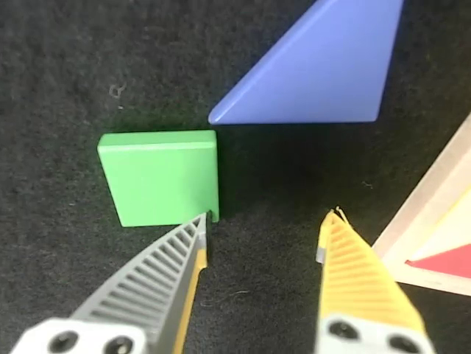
> open gripper how much for the green square? Round it. Don't use digits.
four centimetres
> Say the depth of the green square. Round it. Don't use digits.
eleven centimetres
> For the log: distance between the green square at [158, 178] and the purple triangle at [324, 66]? Round it. Don't use digits.
six centimetres
